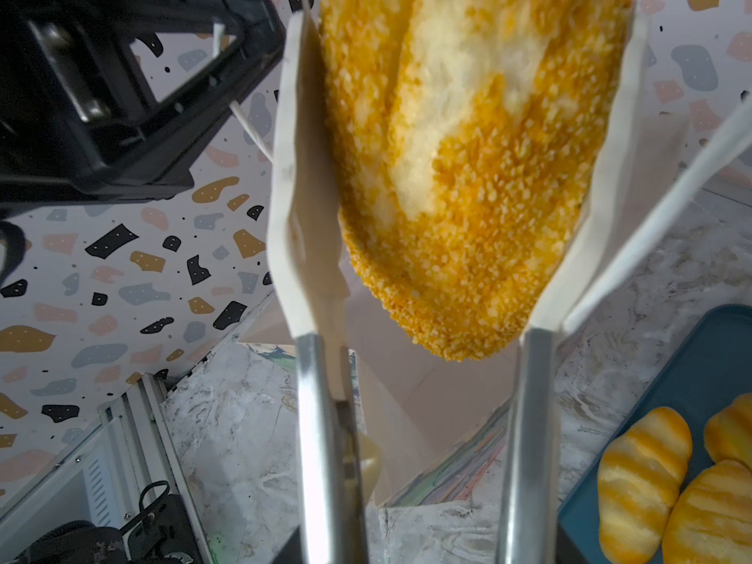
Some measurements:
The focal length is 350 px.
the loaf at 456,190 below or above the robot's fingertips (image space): above
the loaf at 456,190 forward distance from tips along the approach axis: 1.2 inches
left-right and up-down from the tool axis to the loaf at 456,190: right by 0.2 inches, up by 2.9 inches
